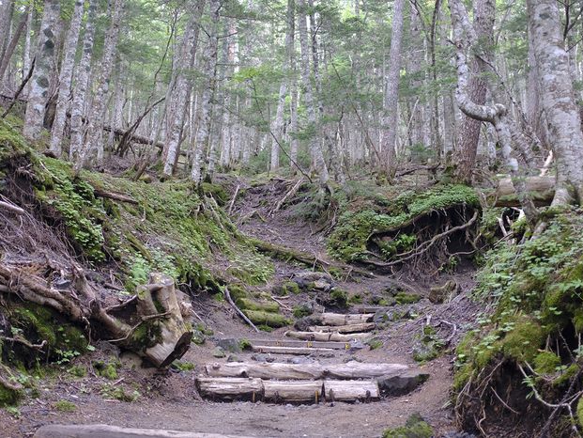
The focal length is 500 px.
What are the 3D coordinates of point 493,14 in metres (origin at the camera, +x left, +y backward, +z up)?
(-5.46, -13.87, 5.54)

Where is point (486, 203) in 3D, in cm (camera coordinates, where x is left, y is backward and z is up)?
(-486, -1276, 39)

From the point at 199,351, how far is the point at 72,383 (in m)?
2.87

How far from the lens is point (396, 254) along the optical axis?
14.3m

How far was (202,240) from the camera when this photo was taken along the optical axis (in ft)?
40.2

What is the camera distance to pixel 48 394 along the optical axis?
15.1 ft

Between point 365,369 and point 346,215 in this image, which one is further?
point 346,215

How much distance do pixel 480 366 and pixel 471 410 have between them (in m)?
0.41

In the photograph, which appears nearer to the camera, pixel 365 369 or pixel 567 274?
pixel 567 274

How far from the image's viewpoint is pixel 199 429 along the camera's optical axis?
4757 millimetres

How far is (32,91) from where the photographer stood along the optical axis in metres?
10.2

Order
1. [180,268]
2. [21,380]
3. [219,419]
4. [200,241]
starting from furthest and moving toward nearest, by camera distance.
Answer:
[200,241], [180,268], [219,419], [21,380]

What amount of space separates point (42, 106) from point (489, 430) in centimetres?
1010

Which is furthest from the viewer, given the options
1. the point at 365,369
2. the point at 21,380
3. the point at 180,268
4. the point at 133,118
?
the point at 133,118

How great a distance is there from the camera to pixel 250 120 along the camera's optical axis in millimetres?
23903

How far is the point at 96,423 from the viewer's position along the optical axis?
4331 millimetres

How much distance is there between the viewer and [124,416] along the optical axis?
4735 millimetres

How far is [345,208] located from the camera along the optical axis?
52.3ft

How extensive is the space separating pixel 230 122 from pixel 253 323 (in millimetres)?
19987

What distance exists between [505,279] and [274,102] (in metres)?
31.7

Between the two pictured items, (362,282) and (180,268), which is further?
(362,282)

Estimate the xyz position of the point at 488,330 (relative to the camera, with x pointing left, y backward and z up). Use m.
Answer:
(-2.06, -5.35, -1.16)

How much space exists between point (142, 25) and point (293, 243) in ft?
71.0
